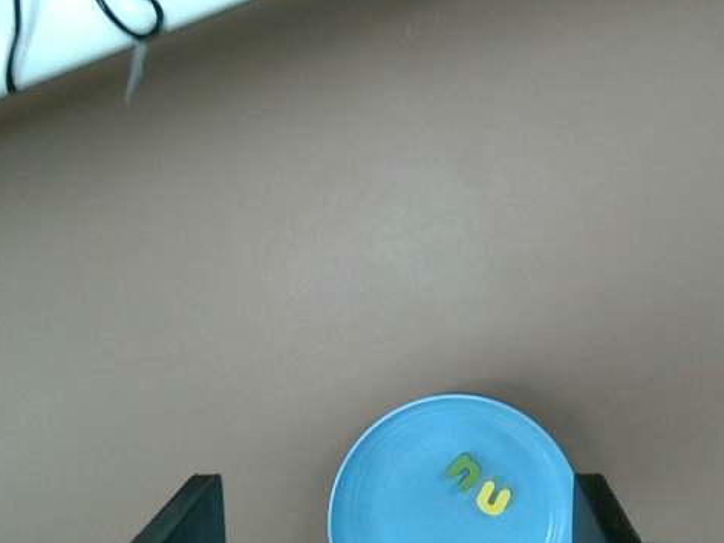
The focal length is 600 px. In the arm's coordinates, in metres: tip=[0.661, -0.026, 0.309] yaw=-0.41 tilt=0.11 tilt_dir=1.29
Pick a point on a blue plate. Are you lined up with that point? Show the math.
Blue plate: pixel (452, 508)
Spot straight below the gripper: (433, 347)
Error right in the picture ≈ 0.013 m
Error up in the picture ≈ -0.130 m
Picture right, in the arm's axes = (cos(yaw), sin(yaw)) = (cos(-0.41), sin(-0.41)) = (0.917, -0.399)
Picture up, in the arm's axes = (-sin(yaw), cos(yaw)) = (0.399, 0.917)
Move = error right × picture right + error up × picture up = 0.013 × (0.917, -0.399) + (-0.130) × (0.399, 0.917) = (-0.040, -0.124) m
New position = tip + move = (0.661, -0.026) + (-0.040, -0.124) = (0.621, -0.150) m
Length of the move = √((-0.040)² + (-0.124)²) = 0.130 m
Lined up (within 0.02 m)? 0.130 ≥ 0.02, so no
